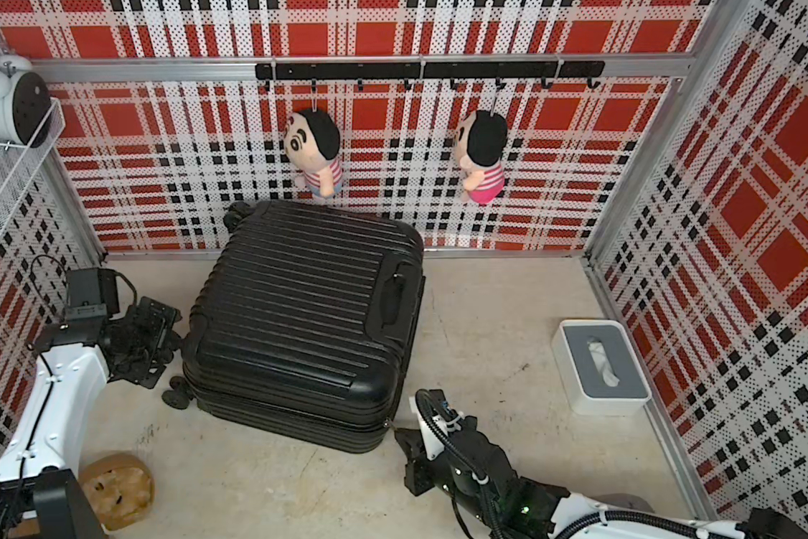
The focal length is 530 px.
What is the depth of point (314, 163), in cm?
94.5
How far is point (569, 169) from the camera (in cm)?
111.7
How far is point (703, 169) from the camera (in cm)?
93.1
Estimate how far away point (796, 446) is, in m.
0.75
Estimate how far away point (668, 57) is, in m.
0.91
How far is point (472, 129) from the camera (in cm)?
95.6
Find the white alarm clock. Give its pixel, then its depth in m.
(16, 100), 0.795 m
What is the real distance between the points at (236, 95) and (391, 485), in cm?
75.5
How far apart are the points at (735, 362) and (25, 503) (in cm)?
101.8
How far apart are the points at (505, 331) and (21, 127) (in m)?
0.95
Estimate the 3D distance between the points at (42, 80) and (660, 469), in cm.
124.5
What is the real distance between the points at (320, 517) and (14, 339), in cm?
63.7
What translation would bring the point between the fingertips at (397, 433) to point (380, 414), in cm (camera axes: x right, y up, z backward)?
-2.8, 3.2, 0.9
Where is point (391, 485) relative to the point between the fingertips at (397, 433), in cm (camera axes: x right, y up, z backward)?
-0.4, -10.2, -5.3
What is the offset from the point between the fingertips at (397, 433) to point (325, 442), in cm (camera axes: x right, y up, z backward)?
-11.5, -3.3, -6.7
